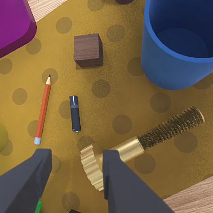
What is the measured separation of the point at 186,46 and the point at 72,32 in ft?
0.47

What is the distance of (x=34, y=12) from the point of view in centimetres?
26.2

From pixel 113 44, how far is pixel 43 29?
0.10 m

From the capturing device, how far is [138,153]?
0.633ft

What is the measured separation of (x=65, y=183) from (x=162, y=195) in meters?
0.12

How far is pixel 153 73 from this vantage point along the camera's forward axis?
192mm

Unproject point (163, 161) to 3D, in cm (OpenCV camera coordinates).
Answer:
(6.5, 6.2, 21.8)

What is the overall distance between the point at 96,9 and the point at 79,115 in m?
0.14

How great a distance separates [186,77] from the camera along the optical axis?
0.540ft

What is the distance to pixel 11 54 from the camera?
0.857ft

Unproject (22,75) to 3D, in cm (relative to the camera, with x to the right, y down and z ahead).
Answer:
(-11.8, -4.3, 25.6)

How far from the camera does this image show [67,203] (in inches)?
9.08

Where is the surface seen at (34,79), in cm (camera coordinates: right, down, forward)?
(-9.9, -3.8, 25.2)

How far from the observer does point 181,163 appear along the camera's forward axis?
0.21 m

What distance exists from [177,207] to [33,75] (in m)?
0.24

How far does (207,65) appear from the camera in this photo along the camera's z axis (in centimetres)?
12.9

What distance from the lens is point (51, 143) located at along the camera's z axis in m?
0.24
